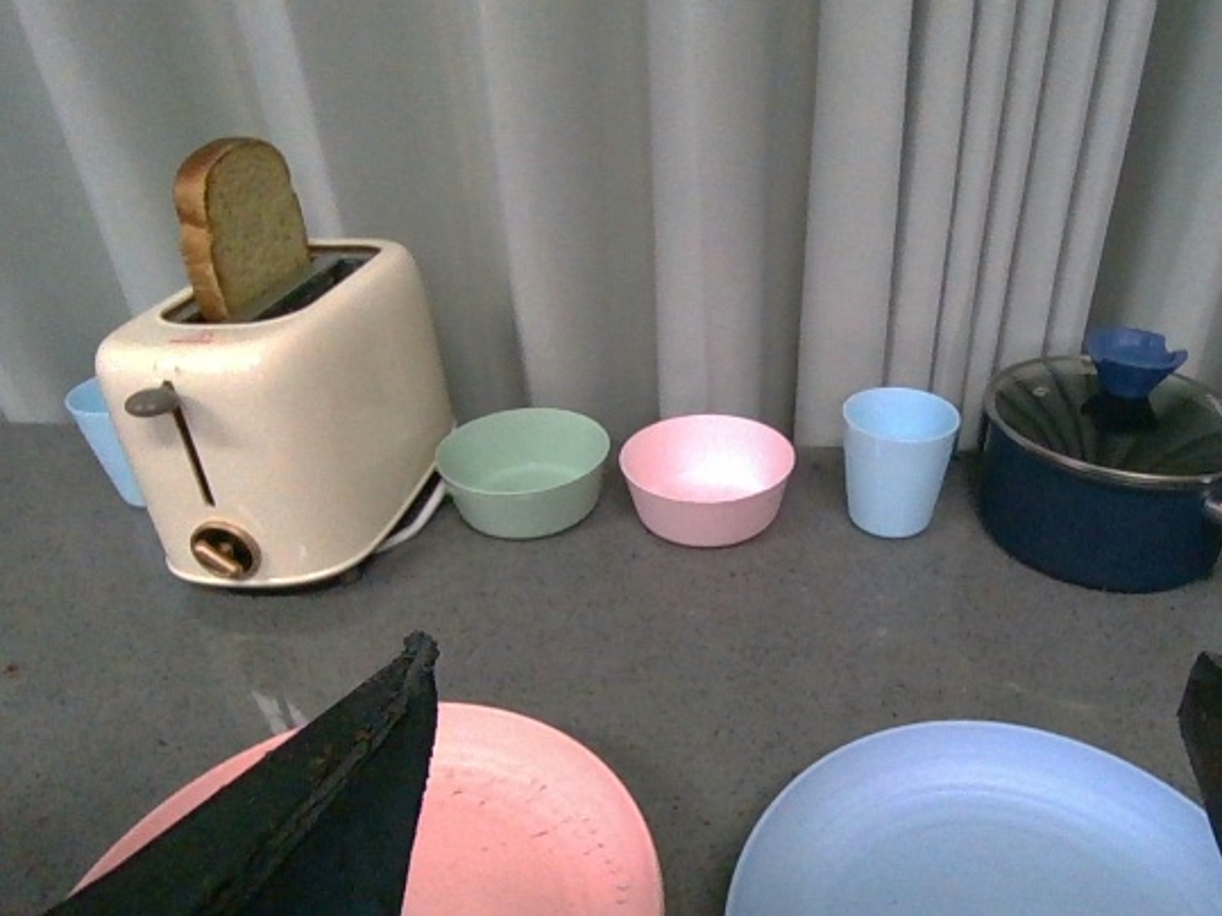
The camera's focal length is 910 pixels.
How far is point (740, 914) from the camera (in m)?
0.35
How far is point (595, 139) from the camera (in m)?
0.62
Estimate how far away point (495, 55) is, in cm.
55.9
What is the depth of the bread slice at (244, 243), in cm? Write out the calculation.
True size ≈ 8.9 cm
Edge pixels: (219, 142), (258, 298)
Apparent size = √((258 − 219)² + (298 − 142)²) = 161 px
Distance from the camera = focal length × true size ÷ apparent size = 910 × 8.9 ÷ 161 = 50.3 cm
